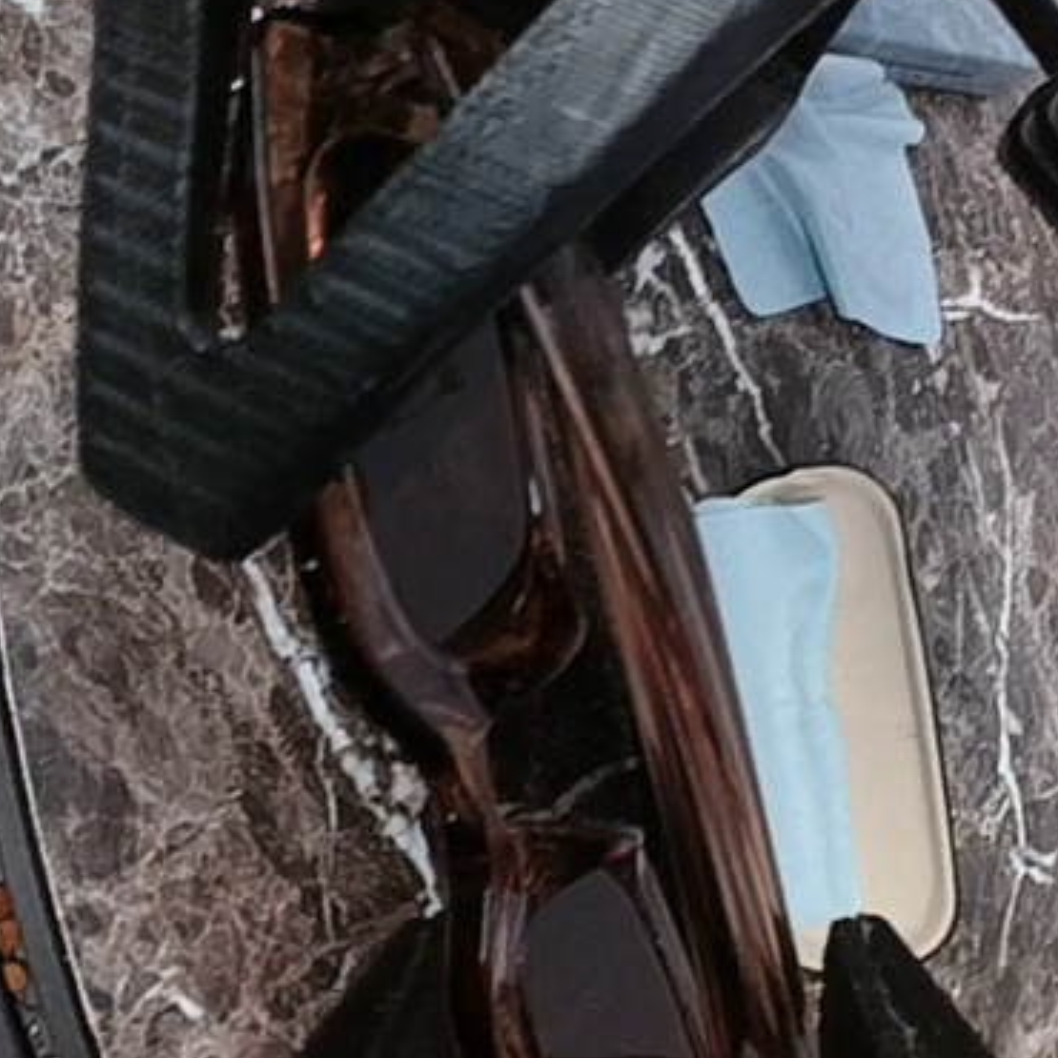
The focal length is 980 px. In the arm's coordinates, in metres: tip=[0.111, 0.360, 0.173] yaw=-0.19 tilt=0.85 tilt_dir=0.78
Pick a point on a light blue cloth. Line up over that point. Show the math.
Light blue cloth: at (816, 221)
Where the gripper would land: (642, 963)
Gap right in the picture: about 0.164 m
Gap up in the picture: about 0.189 m
Picture right, in the arm's axes = (cos(yaw), sin(yaw)) = (cos(-0.19), sin(-0.19)) = (0.982, -0.189)
Picture up, in the arm's axes = (-sin(yaw), cos(yaw)) = (0.189, 0.982)
Move = gap right * picture right + gap up * picture up = 0.164 * (0.982, -0.189) + 0.189 * (0.189, 0.982) = (0.197, 0.155) m
Goal = tip + move = (0.111, 0.360) + (0.197, 0.155) = (0.308, 0.515) m
Length of the move = sqrt(0.197^2 + 0.155^2) = 0.251 m
Already lined up (within 0.02 m)? 0.251 >= 0.02, so no
